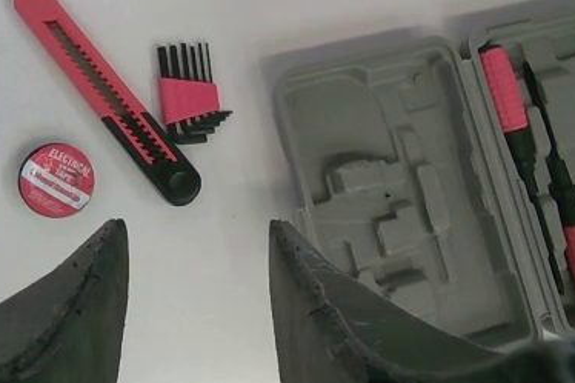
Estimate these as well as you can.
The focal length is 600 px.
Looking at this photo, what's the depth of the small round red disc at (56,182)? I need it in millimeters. The small round red disc at (56,182) sits about 337 mm away.
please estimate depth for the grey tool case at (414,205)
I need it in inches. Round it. The camera is 14 in from the grey tool case at (414,205).
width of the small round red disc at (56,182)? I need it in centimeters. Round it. Looks like 4 cm.
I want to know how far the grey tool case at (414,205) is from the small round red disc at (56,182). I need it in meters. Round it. The distance is about 0.21 m.
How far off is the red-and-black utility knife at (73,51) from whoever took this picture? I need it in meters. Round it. It's about 0.35 m away.
